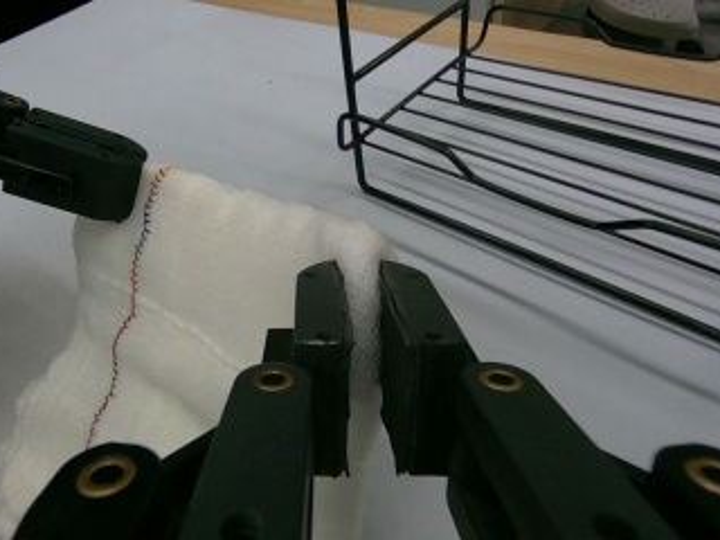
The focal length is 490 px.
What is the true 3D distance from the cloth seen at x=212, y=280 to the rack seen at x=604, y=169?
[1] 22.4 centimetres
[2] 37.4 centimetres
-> 1
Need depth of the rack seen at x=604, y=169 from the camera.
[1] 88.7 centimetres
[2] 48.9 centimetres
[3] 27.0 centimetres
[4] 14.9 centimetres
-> 3
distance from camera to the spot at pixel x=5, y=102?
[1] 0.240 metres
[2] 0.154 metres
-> 2
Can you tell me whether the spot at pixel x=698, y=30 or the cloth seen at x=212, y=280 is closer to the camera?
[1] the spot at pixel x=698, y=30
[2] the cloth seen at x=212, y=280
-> 2
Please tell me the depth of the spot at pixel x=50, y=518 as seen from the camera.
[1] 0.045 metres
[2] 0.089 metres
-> 1
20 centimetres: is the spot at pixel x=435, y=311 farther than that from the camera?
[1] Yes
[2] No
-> 2
